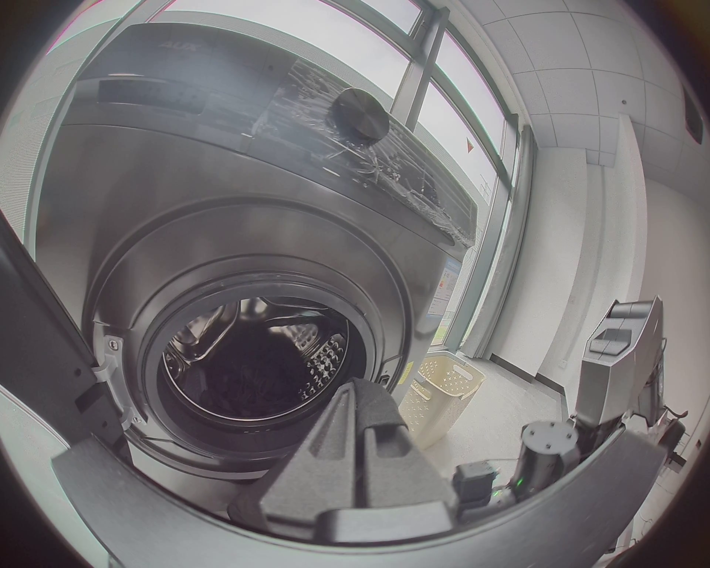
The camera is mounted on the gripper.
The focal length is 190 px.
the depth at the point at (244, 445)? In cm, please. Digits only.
23.2
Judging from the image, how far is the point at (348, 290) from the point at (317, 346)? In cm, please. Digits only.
42.1
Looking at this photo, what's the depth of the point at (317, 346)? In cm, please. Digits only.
58.3
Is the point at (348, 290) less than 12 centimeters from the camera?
no
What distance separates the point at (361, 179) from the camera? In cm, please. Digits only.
17.3
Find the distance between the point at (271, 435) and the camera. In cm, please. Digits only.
26.9
